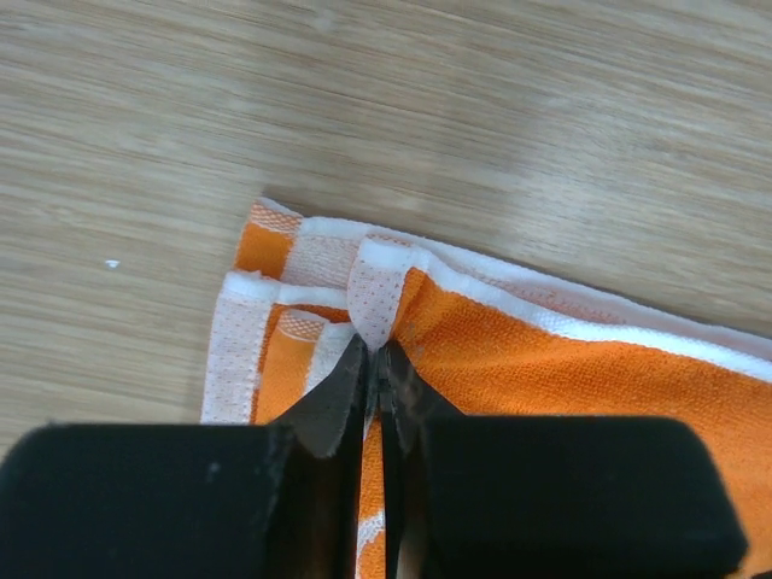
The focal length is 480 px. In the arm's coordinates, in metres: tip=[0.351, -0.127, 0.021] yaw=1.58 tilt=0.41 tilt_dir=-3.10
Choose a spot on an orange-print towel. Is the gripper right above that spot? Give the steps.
Orange-print towel: at (510, 338)
Going straight down, the gripper lands at: (377, 332)
Offset right in the image ~ 0.042 m
Offset up in the image ~ 0.006 m
Image right, in the arm's axes = (cos(yaw), sin(yaw)) = (cos(1.58), sin(1.58)) = (-0.009, 1.000)
Image up, in the arm's axes = (-sin(yaw), cos(yaw)) = (-1.000, -0.009)
Move = offset right * image right + offset up * image up = 0.042 * (-0.009, 1.000) + 0.006 * (-1.000, -0.009) = (-0.006, 0.042) m
Target = tip + move = (0.351, -0.127) + (-0.006, 0.042) = (0.345, -0.085) m
Distance to move = sqrt((-0.006)**2 + 0.042**2) = 0.042 m
Lined up (within 0.02 m)? 0.042 >= 0.02, so no
